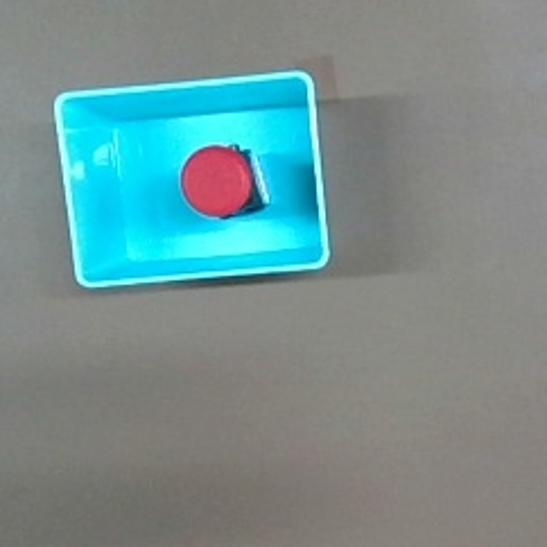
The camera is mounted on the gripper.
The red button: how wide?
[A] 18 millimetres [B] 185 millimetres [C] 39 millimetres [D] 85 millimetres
C
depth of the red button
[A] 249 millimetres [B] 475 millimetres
B
